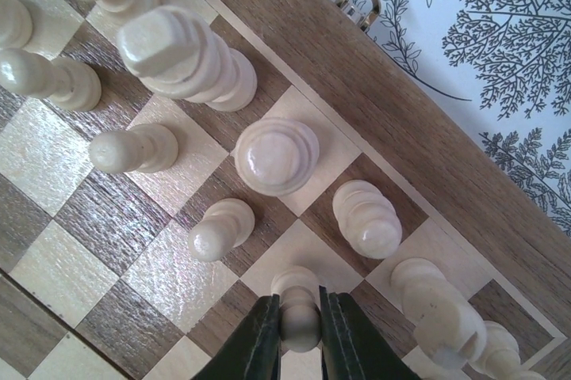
Which direction, left or right, aligns the end effector with the pale pawn at column 139, row 150? -> Left for the pale pawn at column 139, row 150.
How far should I advance the hand so its fingertips are level with the pale chessmen at column 62, row 79? -> Roughly 2.6 cm ahead of the tips.
Is the separation between the board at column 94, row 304 and the tool tip below 20 cm? -> Yep
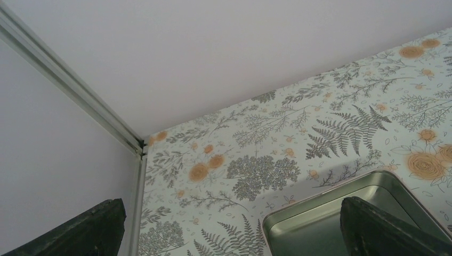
Which direction, left or right, aligns the end effector with the shallow metal tin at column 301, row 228? -> Right for the shallow metal tin.
How far should I advance the hand so its fingertips are level with the shallow metal tin? -> Roughly 17.3 cm ahead of the tips.
